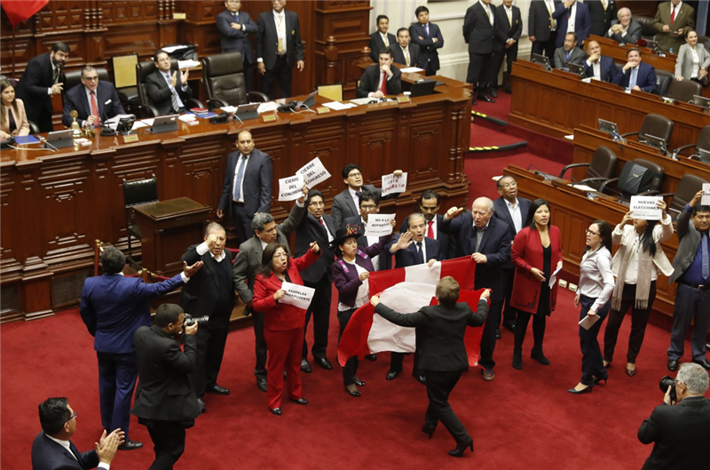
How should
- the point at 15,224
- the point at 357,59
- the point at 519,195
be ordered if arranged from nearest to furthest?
the point at 15,224 < the point at 519,195 < the point at 357,59

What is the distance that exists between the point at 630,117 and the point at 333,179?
456 centimetres

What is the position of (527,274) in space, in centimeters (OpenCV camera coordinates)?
(139, 32, 725)

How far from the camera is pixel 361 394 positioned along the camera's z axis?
23.0 ft

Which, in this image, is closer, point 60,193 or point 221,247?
point 221,247

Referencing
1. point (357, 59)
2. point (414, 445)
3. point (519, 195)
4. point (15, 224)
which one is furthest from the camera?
point (357, 59)

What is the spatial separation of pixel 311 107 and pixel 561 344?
3.72m

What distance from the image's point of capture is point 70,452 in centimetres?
443

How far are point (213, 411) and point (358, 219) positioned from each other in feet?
6.07

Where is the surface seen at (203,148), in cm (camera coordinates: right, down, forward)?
(-147, -84, 874)

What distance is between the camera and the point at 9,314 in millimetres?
7859

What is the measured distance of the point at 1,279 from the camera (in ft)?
25.4

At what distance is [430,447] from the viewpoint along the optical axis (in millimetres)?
6324

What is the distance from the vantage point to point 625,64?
12.9 metres

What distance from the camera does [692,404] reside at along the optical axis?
4.80 m

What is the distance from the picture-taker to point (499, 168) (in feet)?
39.8

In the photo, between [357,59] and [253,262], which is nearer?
[253,262]

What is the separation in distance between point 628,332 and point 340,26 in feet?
22.3

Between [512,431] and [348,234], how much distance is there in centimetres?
188

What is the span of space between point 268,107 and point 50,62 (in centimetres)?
231

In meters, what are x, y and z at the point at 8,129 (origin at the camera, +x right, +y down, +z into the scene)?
(-3.32, -1.01, 8.59)

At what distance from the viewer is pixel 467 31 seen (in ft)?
46.5
